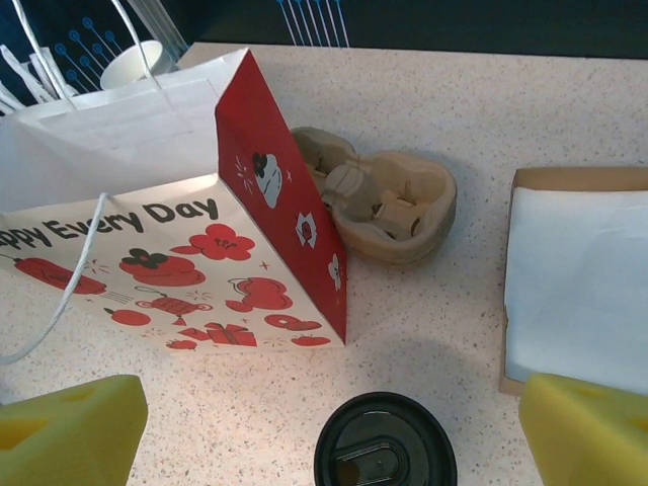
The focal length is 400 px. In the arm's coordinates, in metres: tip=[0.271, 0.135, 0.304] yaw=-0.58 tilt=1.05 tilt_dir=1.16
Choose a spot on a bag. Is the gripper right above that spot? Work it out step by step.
Bag: pixel (204, 233)
Going straight down, the gripper lands at: (411, 458)
Error right in the picture ≈ -0.098 m
Error up in the picture ≈ 0.113 m
Picture right, in the arm's axes = (cos(yaw), sin(yaw)) = (cos(-0.58), sin(-0.58)) = (0.836, -0.548)
Picture up, in the arm's axes = (-sin(yaw), cos(yaw)) = (0.548, 0.836)
Move = error right · picture right + error up · picture up = -0.098 · (0.836, -0.548) + 0.113 · (0.548, 0.836) = (-0.020, 0.148) m
New position = tip + move = (0.271, 0.135) + (-0.020, 0.148) = (0.251, 0.283) m
Distance to move = √((-0.020)² + 0.148²) = 0.149 m
Lined up (within 0.02 m)? 0.149 ≥ 0.02, so no
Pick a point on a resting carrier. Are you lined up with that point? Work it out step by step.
Resting carrier: pixel (390, 197)
Going straight down, the gripper lands at: (411, 458)
Error right in the picture ≈ -0.001 m
Error up in the picture ≈ 0.249 m
Picture right, in the arm's axes = (cos(yaw), sin(yaw)) = (cos(-0.58), sin(-0.58)) = (0.836, -0.548)
Picture up, in the arm's axes = (-sin(yaw), cos(yaw)) = (0.548, 0.836)
Move = error right · picture right + error up · picture up = -0.001 · (0.836, -0.548) + 0.249 · (0.548, 0.836) = (0.136, 0.209) m
New position = tip + move = (0.271, 0.135) + (0.136, 0.209) = (0.407, 0.344) m
Distance to move = √(0.136² + 0.209²) = 0.249 m
Lined up (within 0.02 m)? 0.249 ≥ 0.02, so no
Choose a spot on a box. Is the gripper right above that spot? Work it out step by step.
Box: pixel (578, 273)
Going straight down, the gripper lands at: (411, 458)
Error right in the picture ≈ 0.154 m
Error up in the picture ≈ 0.148 m
Picture right, in the arm's axes = (cos(yaw), sin(yaw)) = (cos(-0.58), sin(-0.58)) = (0.836, -0.548)
Picture up, in the arm's axes = (-sin(yaw), cos(yaw)) = (0.548, 0.836)
Move = error right · picture right + error up · picture up = 0.154 · (0.836, -0.548) + 0.148 · (0.548, 0.836) = (0.210, 0.039) m
New position = tip + move = (0.271, 0.135) + (0.210, 0.039) = (0.481, 0.174) m
Distance to move = √(0.210² + 0.039²) = 0.214 m
Lined up (within 0.02 m)? 0.214 ≥ 0.02, so no
